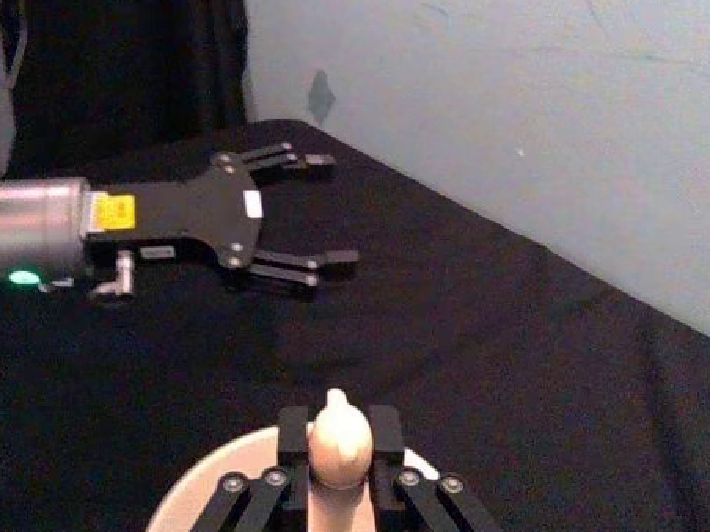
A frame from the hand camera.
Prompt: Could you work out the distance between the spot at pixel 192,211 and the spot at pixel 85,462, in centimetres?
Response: 16.8 centimetres

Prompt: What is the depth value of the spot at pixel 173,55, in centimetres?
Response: 89.7 centimetres

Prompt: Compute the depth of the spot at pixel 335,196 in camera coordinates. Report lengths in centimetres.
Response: 64.6 centimetres

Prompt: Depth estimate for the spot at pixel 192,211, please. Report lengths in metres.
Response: 0.340 metres

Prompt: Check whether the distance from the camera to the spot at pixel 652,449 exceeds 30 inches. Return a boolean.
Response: false

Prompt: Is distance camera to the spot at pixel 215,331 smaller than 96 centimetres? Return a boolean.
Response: true

